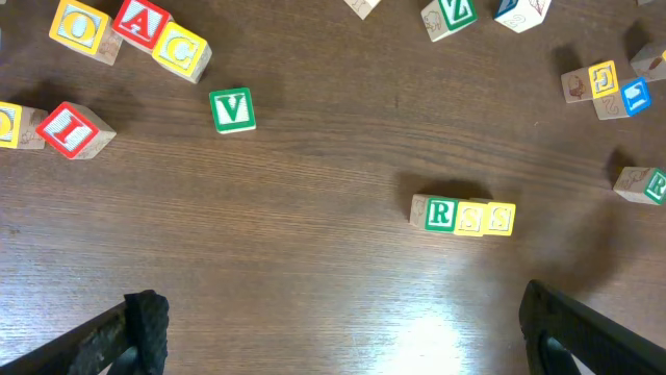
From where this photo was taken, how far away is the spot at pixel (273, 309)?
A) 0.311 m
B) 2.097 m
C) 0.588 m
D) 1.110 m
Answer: A) 0.311 m
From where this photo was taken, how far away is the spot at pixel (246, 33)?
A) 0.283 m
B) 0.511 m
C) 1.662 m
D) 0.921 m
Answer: A) 0.283 m
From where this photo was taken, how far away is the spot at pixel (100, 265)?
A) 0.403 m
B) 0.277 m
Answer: B) 0.277 m
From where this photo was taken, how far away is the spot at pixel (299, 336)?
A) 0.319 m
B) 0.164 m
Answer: A) 0.319 m
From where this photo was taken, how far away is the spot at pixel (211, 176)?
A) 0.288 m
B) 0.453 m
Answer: A) 0.288 m
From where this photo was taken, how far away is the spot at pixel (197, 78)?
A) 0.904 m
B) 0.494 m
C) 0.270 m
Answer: C) 0.270 m
